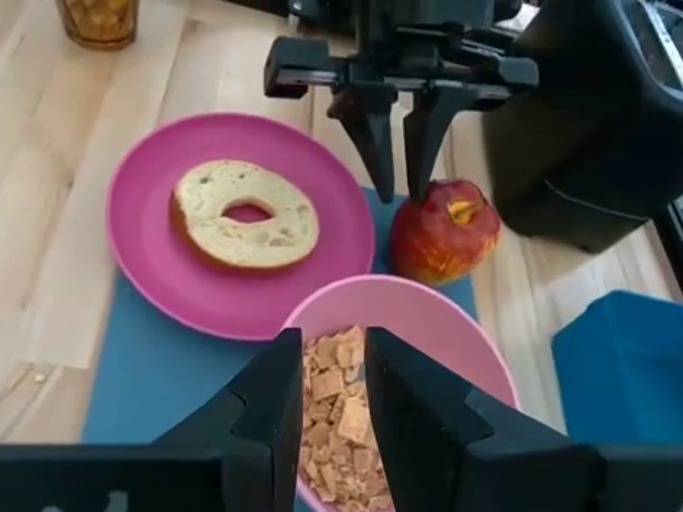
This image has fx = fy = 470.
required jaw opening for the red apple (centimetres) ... 8.2
